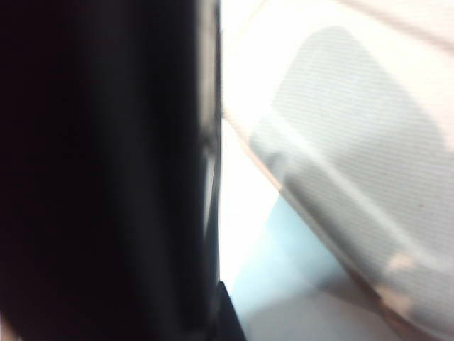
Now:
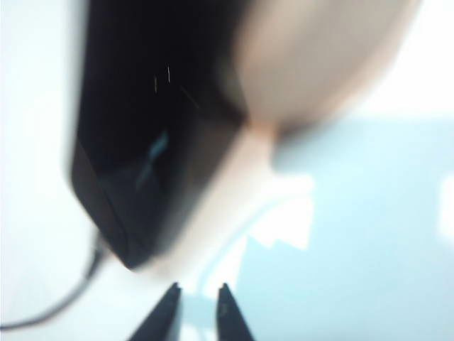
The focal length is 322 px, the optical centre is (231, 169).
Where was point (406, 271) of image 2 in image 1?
out of view
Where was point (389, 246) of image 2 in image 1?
out of view
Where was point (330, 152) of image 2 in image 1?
out of view
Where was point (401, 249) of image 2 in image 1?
out of view
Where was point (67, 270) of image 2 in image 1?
out of view
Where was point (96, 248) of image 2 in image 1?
out of view
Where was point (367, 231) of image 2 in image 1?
out of view
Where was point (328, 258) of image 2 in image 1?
out of view
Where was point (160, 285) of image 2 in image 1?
out of view
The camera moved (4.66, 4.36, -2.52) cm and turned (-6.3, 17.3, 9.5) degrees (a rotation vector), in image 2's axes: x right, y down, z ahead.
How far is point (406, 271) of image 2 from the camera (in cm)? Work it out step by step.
In image 1: out of view, so can't triangulate
Estimated depth ≈ 13.6 cm
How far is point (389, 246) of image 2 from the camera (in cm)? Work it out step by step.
In image 1: out of view, so can't triangulate
Estimated depth ≈ 13.9 cm
